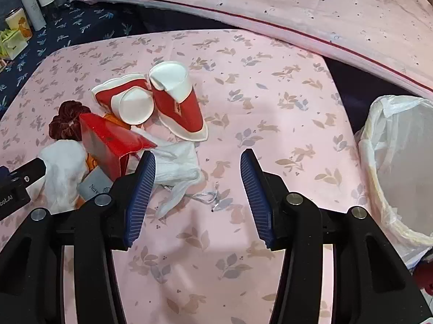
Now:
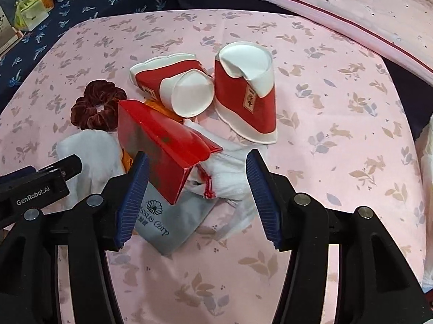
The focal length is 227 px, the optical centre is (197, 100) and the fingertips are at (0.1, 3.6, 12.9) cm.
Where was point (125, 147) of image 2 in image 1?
[89, 151]
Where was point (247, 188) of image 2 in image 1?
[178, 175]
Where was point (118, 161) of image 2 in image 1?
[83, 163]
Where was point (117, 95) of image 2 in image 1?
[83, 112]
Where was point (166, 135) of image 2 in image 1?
[113, 139]
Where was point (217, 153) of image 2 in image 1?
[151, 148]
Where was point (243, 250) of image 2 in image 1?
[179, 226]
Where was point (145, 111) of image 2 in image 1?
[101, 122]
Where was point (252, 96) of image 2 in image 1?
[178, 103]
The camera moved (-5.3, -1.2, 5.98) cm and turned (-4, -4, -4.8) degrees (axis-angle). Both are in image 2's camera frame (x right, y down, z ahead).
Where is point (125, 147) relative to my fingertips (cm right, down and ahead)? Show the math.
Same point in image 1: (89, 151)
Lens distortion: too large to triangulate
Depth ≈ 20.7 cm
Right of the camera ≈ -6.9 cm
Down from the camera ≈ 4.5 cm
From the fingertips = (right, down, depth) − fingertips = (-6.9, 4.5, 20.7) − (0.1, 3.6, 12.9) = (-7.0, 0.9, 7.8) cm
Between the fingers? no
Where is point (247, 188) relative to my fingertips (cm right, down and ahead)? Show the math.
Same point in image 1: (178, 175)
Lens distortion: too large to triangulate
Depth ≈ 17.3 cm
Right of the camera ≈ 4.1 cm
Down from the camera ≈ 7.2 cm
From the fingertips = (right, down, depth) − fingertips = (4.1, 7.2, 17.3) − (0.1, 3.6, 12.9) = (4.0, 3.6, 4.4) cm
Between the fingers? no
